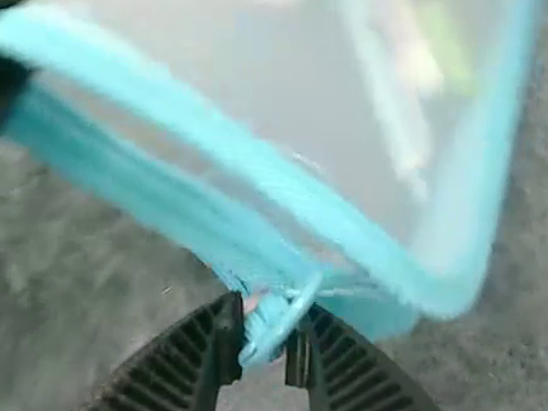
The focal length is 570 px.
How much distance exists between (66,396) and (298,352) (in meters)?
0.129

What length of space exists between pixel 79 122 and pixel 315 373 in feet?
0.253

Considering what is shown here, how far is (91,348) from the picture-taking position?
21.7cm

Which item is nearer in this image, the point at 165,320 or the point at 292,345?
the point at 292,345

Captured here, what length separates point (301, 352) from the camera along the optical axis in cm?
12.0

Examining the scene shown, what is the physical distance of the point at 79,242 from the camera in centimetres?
22.5

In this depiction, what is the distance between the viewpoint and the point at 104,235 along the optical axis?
0.226 m

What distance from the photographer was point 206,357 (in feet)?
0.364

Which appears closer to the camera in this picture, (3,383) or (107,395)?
(107,395)

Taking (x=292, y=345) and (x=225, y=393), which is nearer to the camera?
(x=292, y=345)

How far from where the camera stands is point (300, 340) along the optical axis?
0.399 feet

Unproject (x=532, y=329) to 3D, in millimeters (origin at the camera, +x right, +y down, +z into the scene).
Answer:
(106, 51, 230)

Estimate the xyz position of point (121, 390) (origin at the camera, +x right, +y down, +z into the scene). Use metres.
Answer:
(-0.026, 0.032, 0.099)

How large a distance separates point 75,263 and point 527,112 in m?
0.200

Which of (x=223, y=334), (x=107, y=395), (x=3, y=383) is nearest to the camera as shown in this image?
(x=107, y=395)

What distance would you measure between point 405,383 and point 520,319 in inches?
5.95

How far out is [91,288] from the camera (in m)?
0.221

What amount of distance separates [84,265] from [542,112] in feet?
0.669

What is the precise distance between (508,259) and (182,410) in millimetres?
180

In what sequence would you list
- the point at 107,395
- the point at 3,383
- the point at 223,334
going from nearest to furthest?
1. the point at 107,395
2. the point at 223,334
3. the point at 3,383

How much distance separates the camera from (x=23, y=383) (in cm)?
21.3

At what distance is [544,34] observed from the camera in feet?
0.850

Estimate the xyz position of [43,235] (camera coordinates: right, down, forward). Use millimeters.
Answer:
(-88, 12, 224)
